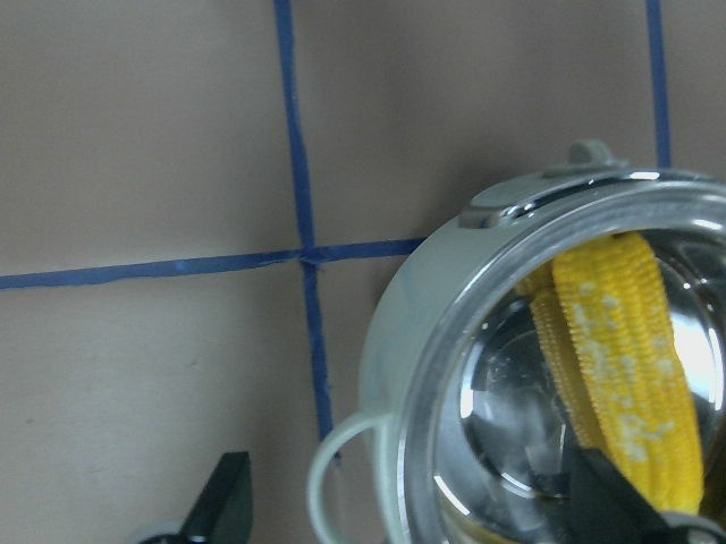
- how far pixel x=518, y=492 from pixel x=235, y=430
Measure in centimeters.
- 18.4 centimeters
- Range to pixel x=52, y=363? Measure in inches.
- 12.9 inches
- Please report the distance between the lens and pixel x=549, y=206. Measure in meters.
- 0.221 meters
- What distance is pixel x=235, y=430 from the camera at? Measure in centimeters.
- 34.3 centimeters
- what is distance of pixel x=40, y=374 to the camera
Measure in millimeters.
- 327 millimeters
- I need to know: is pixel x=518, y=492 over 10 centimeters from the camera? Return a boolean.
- true
